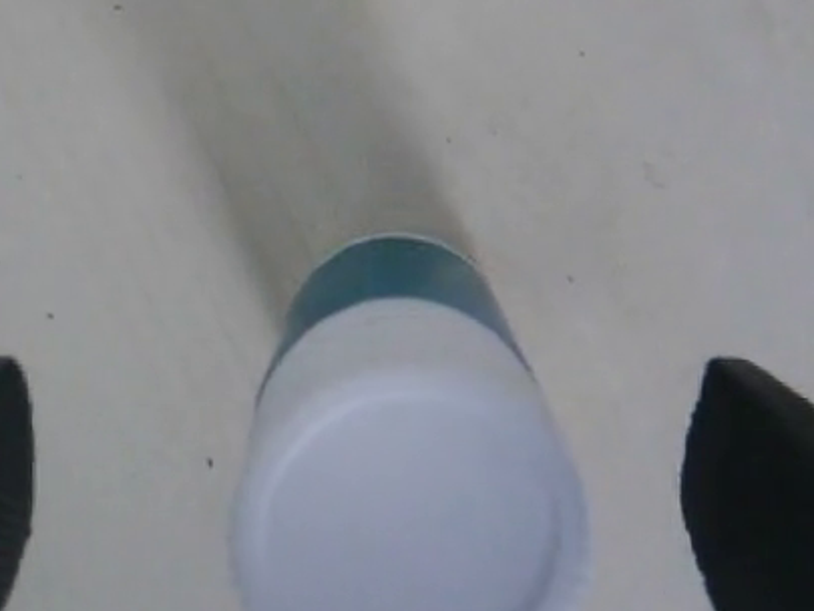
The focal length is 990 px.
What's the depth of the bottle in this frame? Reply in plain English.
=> The estimated depth of the bottle from the camera is 9.7 centimetres.
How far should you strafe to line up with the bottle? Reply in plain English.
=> The left/right displacement of the bottle relative to the tool tip is 0.4 centimetres to the right.
